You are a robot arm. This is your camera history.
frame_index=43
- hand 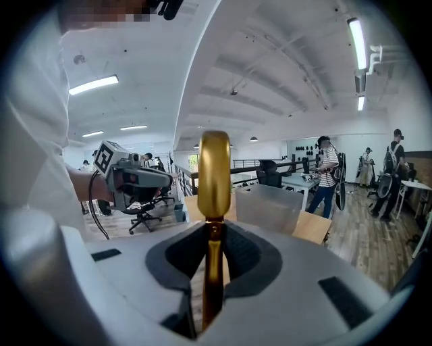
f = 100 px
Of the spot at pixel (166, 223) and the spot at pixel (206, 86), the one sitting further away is the spot at pixel (206, 86).
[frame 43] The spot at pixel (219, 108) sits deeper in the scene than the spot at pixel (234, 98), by 2.4 ft.
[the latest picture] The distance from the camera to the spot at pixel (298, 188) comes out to 4.4 ft.
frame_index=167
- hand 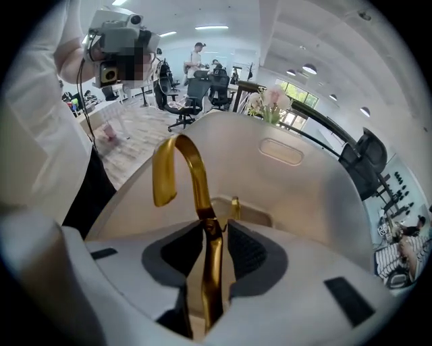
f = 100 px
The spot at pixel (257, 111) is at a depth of 1.1 ft.
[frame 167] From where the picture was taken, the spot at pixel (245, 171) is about 1.3 ft away.
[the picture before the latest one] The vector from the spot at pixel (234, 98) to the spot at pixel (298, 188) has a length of 13.1 ft.
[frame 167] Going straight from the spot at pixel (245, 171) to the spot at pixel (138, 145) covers 6.3 ft.
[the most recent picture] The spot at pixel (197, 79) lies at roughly 5.0 ft from the camera.
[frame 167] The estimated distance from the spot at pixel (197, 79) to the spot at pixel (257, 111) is 6.6 ft.
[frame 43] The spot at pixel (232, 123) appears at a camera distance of 19.6 ft.
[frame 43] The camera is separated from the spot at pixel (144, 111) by 11.2 ft.
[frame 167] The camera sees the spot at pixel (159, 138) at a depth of 5.5 ft.
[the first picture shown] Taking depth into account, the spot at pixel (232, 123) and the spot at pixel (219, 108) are 6.2 ft apart.
